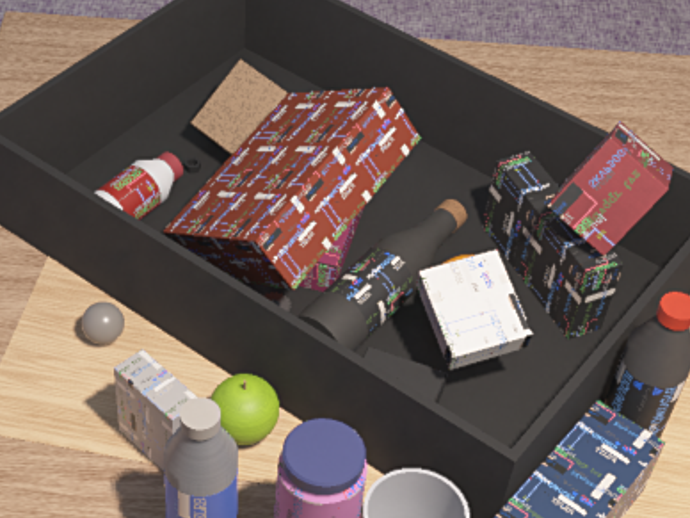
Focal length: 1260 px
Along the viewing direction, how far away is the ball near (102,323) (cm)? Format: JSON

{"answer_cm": 114.6}

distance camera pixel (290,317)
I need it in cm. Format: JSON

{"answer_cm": 105.5}

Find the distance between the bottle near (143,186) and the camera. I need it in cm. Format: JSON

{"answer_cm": 126.2}

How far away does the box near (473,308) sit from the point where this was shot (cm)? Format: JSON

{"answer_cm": 110.8}

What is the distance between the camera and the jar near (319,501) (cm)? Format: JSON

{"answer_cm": 91.9}

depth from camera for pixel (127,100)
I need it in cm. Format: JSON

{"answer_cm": 136.1}

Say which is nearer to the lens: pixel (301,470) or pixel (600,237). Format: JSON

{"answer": "pixel (301,470)"}

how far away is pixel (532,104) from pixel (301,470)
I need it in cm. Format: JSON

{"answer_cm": 53.2}

